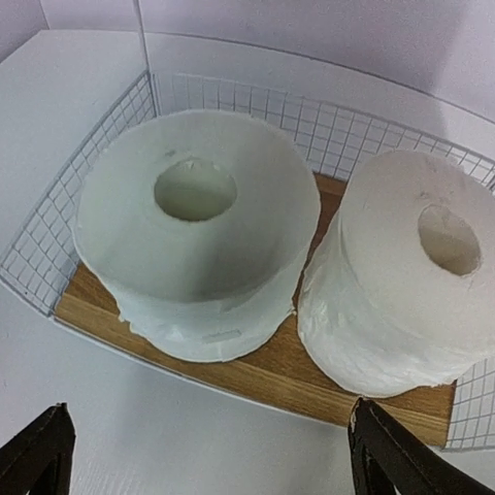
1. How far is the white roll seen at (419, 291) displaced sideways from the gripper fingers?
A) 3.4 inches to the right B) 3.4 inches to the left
A
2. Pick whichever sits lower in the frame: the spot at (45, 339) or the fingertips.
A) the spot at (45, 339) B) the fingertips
B
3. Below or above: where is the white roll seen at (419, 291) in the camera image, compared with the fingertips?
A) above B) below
A
